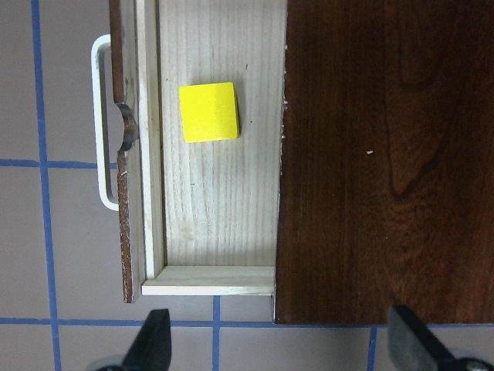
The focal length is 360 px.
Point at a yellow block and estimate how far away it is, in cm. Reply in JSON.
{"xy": [208, 106], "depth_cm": 32.0}
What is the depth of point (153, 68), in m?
0.347
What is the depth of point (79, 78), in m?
0.480
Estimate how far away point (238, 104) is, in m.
0.368
